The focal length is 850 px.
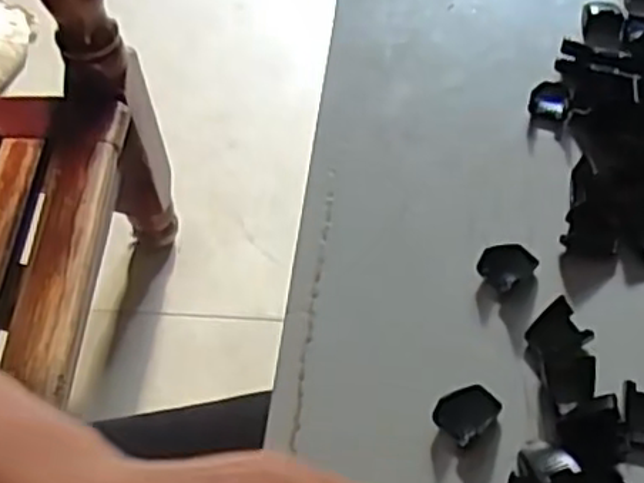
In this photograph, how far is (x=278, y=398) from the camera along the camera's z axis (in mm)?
322

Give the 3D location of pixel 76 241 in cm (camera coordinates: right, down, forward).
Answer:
(-19.6, 0.0, 68.3)

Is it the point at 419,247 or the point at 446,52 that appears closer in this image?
the point at 419,247

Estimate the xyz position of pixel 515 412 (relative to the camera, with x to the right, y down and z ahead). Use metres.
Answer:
(0.072, 0.063, 0.312)

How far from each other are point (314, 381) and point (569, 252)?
12.0 centimetres

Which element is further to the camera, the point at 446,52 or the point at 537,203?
the point at 446,52

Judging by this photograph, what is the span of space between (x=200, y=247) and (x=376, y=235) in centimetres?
70.7

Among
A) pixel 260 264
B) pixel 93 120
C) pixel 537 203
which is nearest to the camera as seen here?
pixel 537 203

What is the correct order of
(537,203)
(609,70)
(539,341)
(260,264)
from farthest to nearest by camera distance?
(260,264)
(609,70)
(537,203)
(539,341)

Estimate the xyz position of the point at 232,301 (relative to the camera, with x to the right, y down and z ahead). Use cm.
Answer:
(-10.7, 7.2, 102.1)

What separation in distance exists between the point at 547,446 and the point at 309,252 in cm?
12.2

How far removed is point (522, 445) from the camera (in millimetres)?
304

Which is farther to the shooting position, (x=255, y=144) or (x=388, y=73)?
(x=255, y=144)

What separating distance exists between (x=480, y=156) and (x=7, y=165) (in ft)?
1.575

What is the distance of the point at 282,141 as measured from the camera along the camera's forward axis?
113.0 cm

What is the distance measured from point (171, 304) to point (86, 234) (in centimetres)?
36.4

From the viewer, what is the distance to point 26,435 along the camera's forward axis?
0.887 feet

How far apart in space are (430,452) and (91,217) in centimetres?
46.9

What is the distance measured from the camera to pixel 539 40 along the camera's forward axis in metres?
0.419

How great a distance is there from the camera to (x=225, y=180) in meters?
1.129

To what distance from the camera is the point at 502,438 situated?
1.001 feet

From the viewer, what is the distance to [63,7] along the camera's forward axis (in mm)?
684

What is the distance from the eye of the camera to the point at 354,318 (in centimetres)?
33.9
